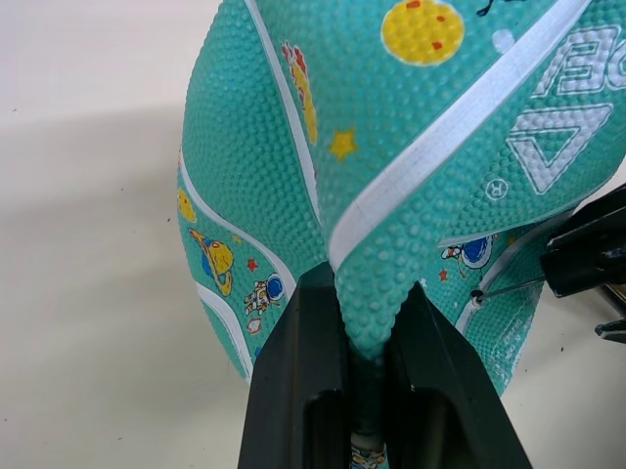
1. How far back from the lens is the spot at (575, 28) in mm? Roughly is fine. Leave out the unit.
81
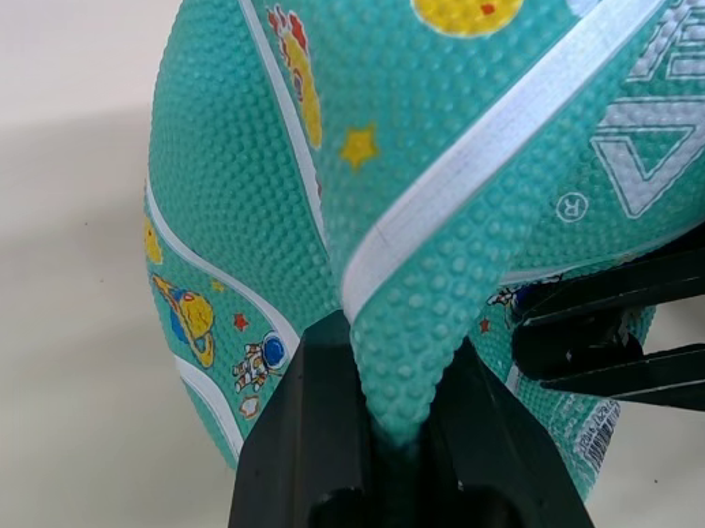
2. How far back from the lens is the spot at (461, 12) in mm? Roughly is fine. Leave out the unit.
61
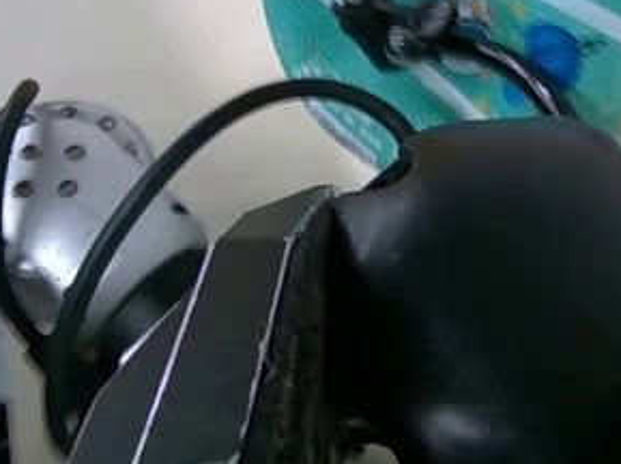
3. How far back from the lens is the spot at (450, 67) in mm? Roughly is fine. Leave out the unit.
243
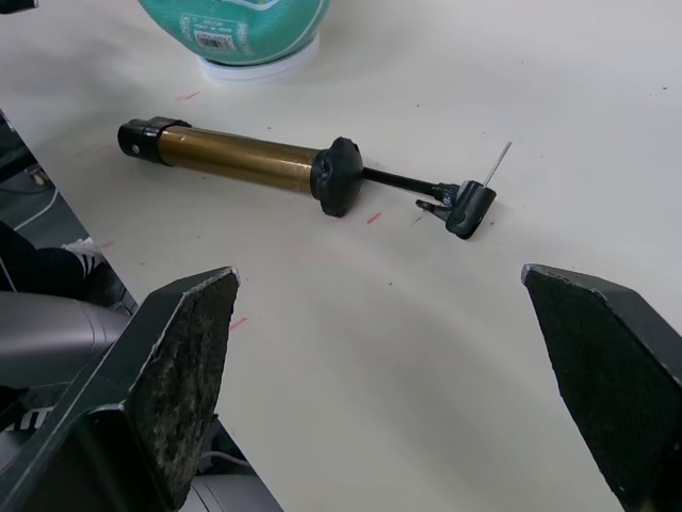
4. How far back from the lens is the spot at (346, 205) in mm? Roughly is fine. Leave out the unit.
244
